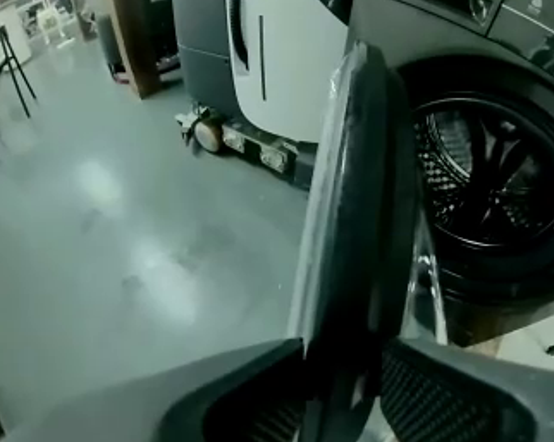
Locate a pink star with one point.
Not in frame
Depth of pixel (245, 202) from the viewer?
0.929 m
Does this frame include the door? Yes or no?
Yes
